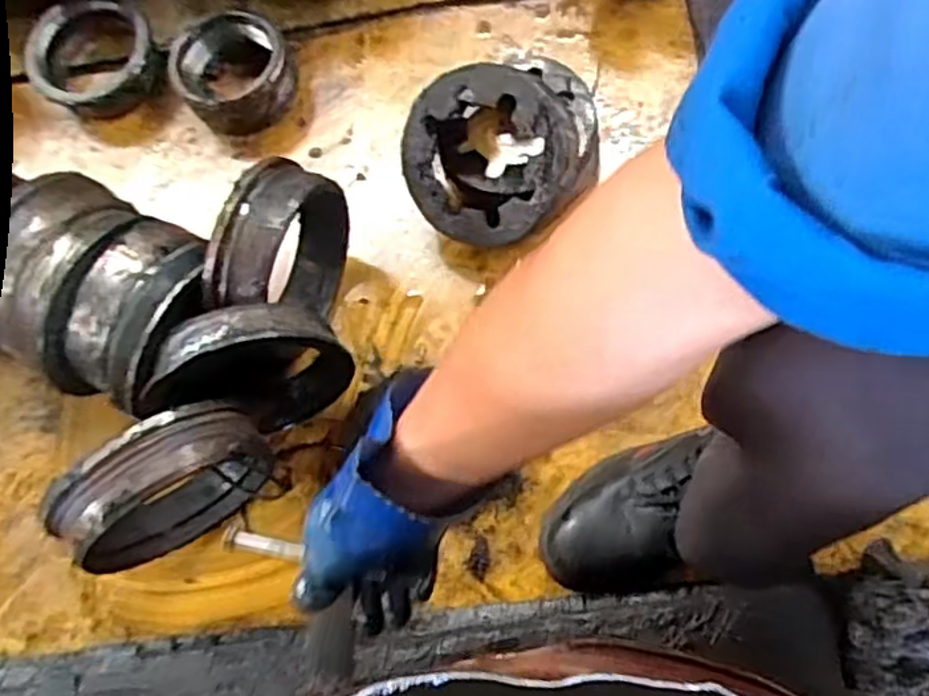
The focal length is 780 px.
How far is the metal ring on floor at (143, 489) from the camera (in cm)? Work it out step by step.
Opposite edges: (49, 535), (254, 416)
Actual size ~ 21.0 cm
Apparent size = sqrt((254 - 49)**2 + (535 - 416)**2) = 237 px
Distance = focal length * actual size / apparent size = 780 * 21.0 / 237 = 69.1 cm
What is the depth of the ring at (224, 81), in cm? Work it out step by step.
Opposite edges: (167, 74), (297, 74)
Actual size ~ 14.7 cm
Apparent size = 297 - 167 = 130 px
Distance = focal length * actual size / apparent size = 780 * 14.7 / 130 = 88.2 cm
